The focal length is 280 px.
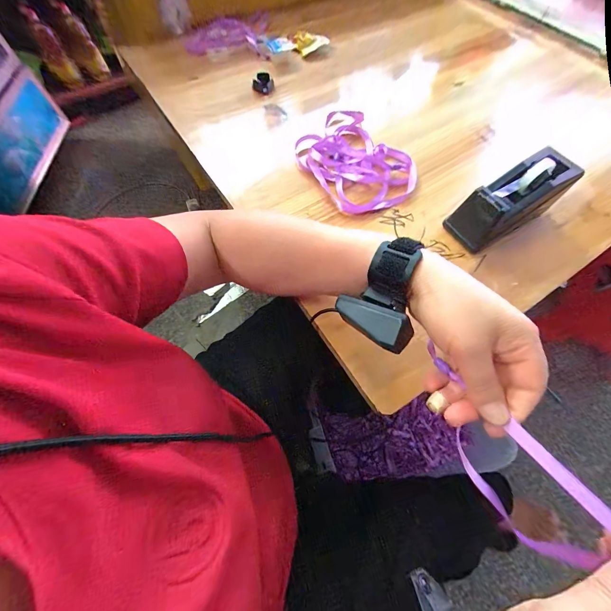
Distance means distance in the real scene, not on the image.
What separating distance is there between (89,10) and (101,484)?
2.43 m

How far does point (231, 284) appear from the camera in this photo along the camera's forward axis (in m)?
1.14

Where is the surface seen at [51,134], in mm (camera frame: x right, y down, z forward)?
(-1608, -1084, 1767)

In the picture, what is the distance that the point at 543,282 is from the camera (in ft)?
1.15

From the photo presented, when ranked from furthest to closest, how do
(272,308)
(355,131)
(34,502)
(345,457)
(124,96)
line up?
(124,96) → (345,457) → (272,308) → (355,131) → (34,502)

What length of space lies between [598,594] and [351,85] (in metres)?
0.72

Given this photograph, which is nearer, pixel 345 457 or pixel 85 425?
pixel 85 425

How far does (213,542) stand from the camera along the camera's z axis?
0.20 meters

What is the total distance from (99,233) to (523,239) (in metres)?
0.48

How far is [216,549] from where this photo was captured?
19.5cm

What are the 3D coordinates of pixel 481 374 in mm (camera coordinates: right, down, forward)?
(123, 48, 195)

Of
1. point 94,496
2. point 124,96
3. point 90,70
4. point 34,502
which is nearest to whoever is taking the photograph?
point 34,502

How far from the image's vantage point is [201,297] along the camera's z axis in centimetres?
113.4

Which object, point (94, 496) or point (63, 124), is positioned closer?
point (94, 496)

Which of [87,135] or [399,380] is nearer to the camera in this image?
[399,380]

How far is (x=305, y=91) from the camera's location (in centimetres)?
51.8

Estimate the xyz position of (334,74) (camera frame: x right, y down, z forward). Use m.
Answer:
(0.056, -0.452, 0.544)

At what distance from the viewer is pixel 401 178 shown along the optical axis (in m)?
0.41

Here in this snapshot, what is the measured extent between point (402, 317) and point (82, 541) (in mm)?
240

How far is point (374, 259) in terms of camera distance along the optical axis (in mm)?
235

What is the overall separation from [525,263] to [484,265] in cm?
5.5

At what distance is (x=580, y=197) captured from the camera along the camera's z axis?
41.9 centimetres

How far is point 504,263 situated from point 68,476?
1.522ft
